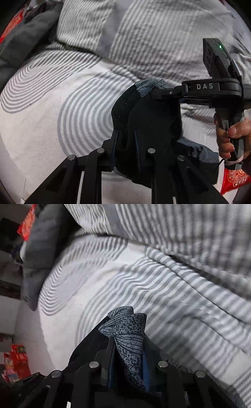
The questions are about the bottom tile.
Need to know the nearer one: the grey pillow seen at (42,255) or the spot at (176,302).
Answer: The spot at (176,302)
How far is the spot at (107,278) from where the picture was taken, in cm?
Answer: 28.9 centimeters
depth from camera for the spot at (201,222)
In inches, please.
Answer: 3.5 inches
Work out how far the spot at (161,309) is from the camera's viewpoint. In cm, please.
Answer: 20.7 centimeters
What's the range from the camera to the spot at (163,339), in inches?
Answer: 7.9 inches
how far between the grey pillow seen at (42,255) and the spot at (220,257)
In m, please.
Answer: 0.557 meters
